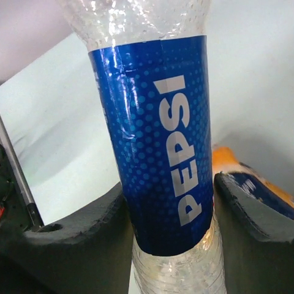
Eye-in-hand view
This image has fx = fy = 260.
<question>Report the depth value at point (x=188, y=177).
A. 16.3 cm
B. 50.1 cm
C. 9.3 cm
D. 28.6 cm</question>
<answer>C</answer>
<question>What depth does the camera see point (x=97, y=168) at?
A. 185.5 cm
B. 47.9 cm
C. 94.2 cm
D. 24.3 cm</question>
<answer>B</answer>
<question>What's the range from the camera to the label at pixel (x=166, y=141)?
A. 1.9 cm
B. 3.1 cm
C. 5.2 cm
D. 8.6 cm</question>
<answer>D</answer>
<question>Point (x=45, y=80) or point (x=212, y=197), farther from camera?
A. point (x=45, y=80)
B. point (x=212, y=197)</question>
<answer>A</answer>
